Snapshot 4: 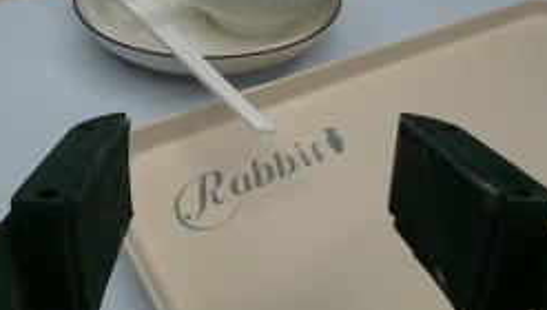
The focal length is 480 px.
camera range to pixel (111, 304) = 18.6 cm
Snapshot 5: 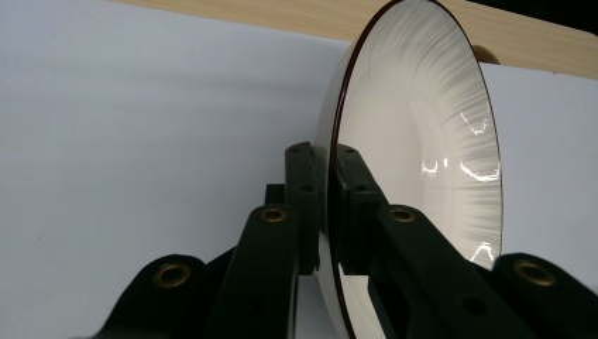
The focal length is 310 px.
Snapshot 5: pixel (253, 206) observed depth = 16.8 cm
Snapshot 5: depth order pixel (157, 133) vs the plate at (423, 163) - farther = the plate at (423, 163)
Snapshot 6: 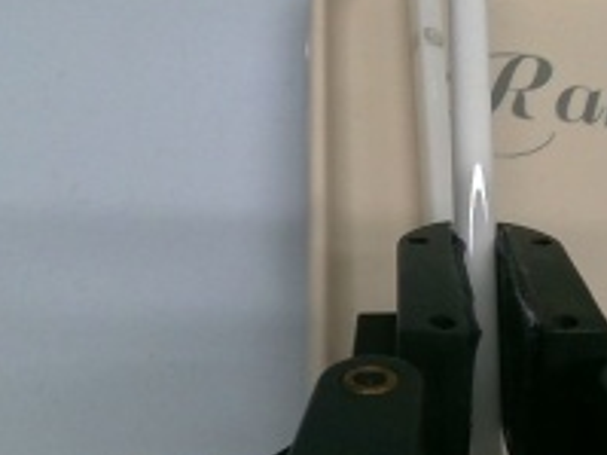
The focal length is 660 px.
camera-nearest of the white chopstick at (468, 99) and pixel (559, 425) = pixel (559, 425)
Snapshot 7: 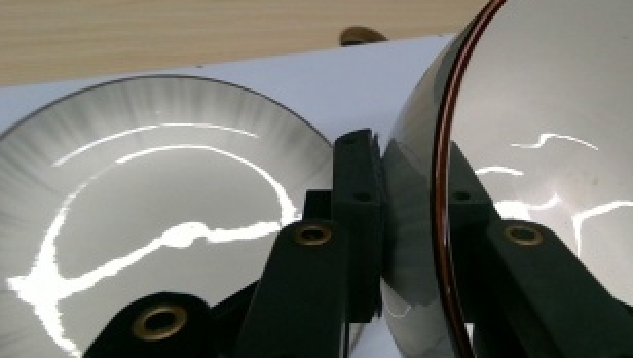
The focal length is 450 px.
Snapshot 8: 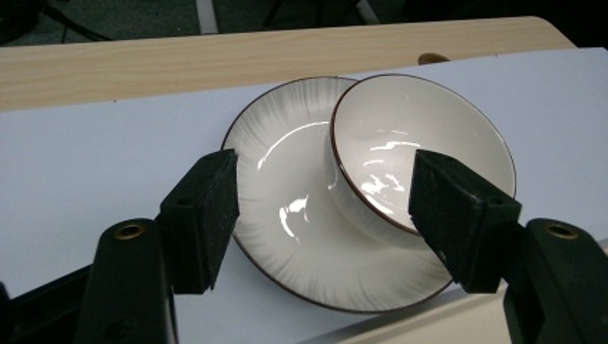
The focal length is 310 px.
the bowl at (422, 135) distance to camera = 22.5 cm
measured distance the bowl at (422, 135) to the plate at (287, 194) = 10.6 cm
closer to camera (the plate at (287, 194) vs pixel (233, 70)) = the plate at (287, 194)
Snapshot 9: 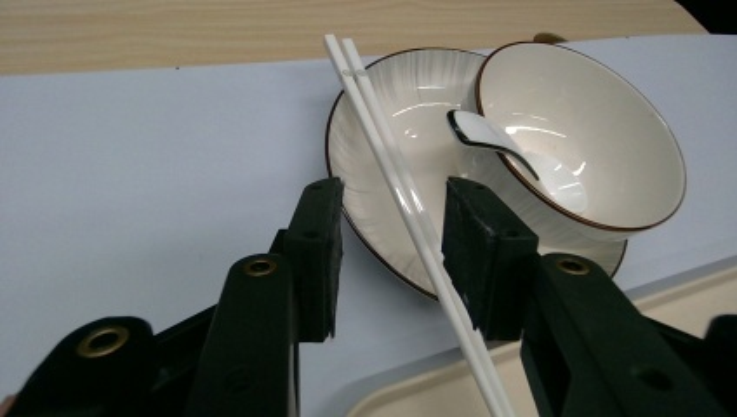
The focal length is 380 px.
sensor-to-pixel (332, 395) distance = 17.2 cm
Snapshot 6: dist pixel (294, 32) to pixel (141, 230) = 6.1 cm
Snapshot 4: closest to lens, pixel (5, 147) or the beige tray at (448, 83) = pixel (5, 147)
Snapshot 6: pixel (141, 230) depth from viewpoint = 13.3 cm
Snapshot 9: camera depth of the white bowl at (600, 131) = 21.8 cm
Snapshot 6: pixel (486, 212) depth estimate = 10.6 cm
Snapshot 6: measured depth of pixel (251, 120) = 14.8 cm
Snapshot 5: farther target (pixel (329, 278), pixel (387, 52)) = pixel (387, 52)
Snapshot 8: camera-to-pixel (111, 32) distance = 121.6 cm
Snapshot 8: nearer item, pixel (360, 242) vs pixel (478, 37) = pixel (360, 242)
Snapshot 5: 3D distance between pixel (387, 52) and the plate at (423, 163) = 7.6 cm
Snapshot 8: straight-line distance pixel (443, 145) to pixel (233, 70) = 21.8 cm
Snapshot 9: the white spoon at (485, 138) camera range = 14.3 cm
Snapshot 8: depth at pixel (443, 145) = 21.7 cm
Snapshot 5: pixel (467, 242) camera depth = 19.9 cm
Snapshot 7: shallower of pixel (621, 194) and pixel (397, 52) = pixel (621, 194)
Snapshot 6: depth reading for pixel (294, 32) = 16.2 cm
